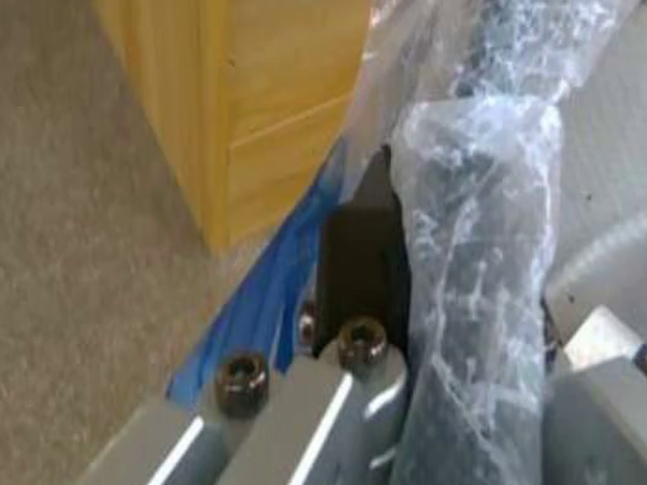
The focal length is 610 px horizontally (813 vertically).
pixel column 109, row 380 camera distance (millimeters) = 457
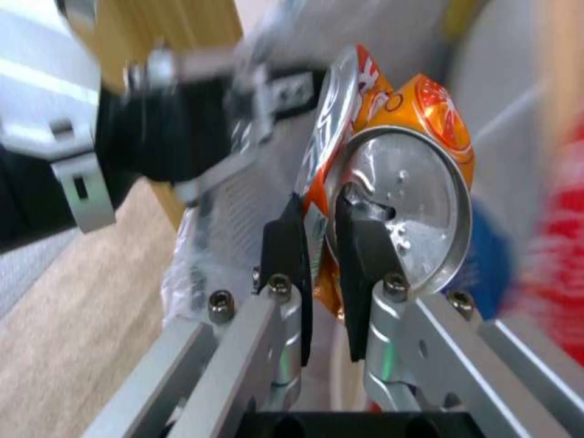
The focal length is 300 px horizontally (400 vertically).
pixel column 314, row 78 camera distance (millimeters) = 138
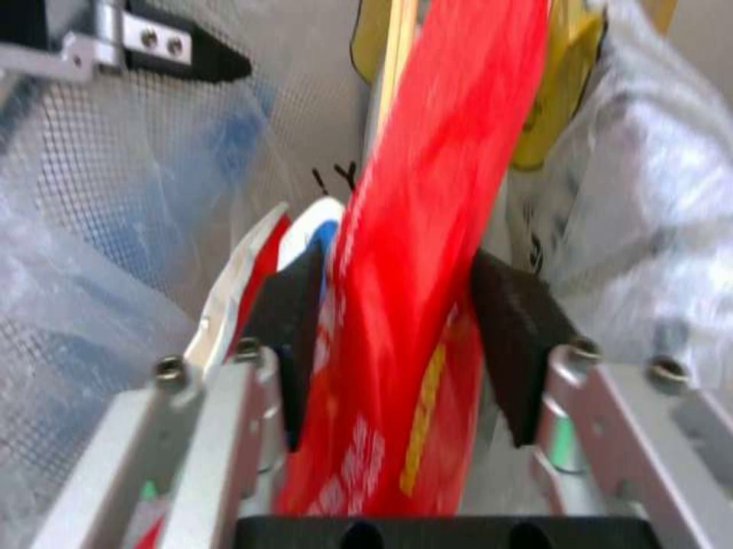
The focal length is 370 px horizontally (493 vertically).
pixel column 393, row 252 camera distance (millimeters) = 115
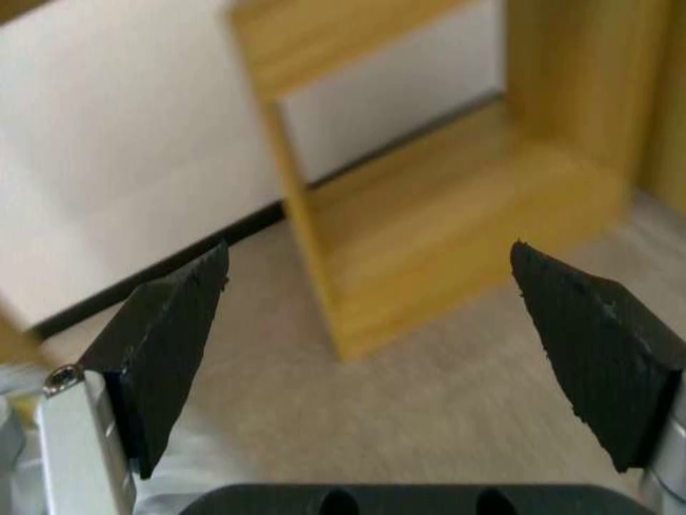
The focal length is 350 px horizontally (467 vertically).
pixel column 263, row 385 camera distance (millimeters) = 712
